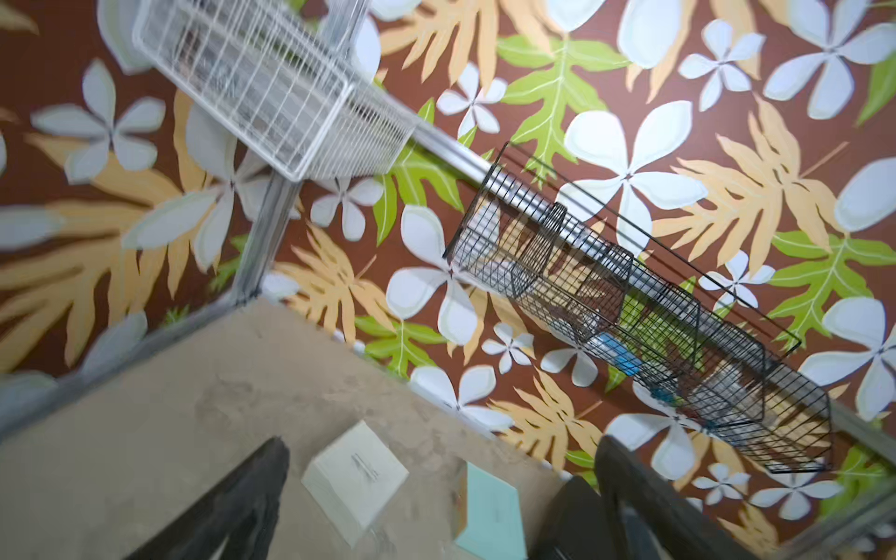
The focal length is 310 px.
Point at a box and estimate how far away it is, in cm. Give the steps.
Location: (353, 479)
Edges: (325, 448), (381, 510)
Apparent span = √((381 − 325)² + (510 − 448)²) = 84 px
Real span ≈ 9.1 cm
Distance = focal length × real span ÷ apparent span = 310 × 9.1 ÷ 84 = 33.6 cm
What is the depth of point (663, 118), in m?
0.44
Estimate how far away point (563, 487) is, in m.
0.53
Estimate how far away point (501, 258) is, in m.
0.53
